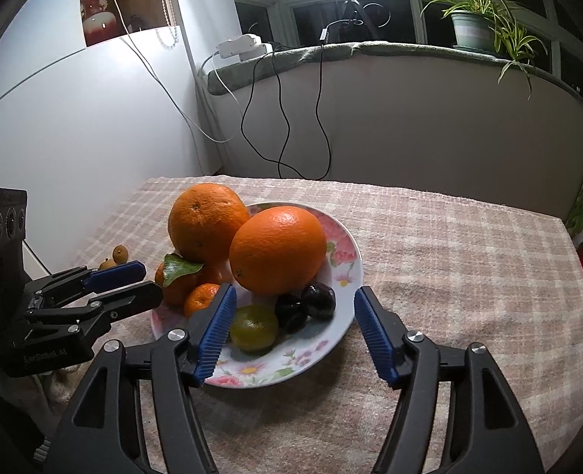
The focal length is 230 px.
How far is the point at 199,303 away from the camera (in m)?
0.15

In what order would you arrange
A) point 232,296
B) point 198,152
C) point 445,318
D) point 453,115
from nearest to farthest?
point 232,296
point 445,318
point 453,115
point 198,152

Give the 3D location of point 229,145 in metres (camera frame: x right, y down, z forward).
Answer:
(-0.193, -0.282, 0.668)

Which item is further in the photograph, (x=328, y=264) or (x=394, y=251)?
(x=394, y=251)

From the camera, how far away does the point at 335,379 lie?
132 millimetres

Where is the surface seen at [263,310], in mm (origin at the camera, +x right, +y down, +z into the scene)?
(-19, 49, 150)

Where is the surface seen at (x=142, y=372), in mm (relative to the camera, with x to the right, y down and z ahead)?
(-53, 49, 60)

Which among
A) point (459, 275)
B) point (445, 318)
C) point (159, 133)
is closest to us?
point (445, 318)

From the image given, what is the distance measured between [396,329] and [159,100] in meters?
0.67

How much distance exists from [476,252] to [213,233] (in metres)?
0.24

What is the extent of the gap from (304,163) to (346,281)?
1.659ft

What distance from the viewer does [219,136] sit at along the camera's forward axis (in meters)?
0.66

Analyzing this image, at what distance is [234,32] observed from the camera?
1.953 ft

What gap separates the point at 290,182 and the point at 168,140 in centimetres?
42.9

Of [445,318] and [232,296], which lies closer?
[232,296]

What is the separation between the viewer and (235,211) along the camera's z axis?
0.18 m

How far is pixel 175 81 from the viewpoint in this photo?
484 mm

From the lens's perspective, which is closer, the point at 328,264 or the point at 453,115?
the point at 328,264

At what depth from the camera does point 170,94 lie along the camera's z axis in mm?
487

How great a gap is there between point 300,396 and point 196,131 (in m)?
0.70

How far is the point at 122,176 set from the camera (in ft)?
1.41

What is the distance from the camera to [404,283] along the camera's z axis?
6.87 inches

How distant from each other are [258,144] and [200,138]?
191mm
